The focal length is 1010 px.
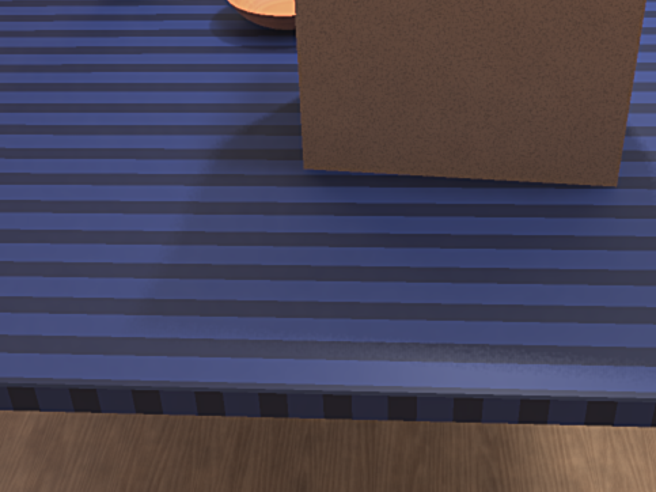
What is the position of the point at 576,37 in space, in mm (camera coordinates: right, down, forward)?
(215, -180, 874)

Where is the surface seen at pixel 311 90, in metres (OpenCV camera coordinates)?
(-0.015, -0.146, 0.946)

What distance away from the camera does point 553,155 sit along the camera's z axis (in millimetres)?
947

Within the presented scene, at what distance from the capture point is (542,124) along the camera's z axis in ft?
3.049

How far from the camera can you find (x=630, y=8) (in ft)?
2.795

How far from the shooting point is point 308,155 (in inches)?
38.96

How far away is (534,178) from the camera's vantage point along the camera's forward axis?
0.965 metres

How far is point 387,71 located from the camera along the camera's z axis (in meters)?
0.922

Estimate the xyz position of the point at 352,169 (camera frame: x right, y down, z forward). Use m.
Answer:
(0.024, -0.075, 0.991)

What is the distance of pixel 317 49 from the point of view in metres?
0.920

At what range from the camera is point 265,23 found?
4.040 feet

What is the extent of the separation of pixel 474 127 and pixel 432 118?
0.040 metres

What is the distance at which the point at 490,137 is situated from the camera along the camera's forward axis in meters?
0.946
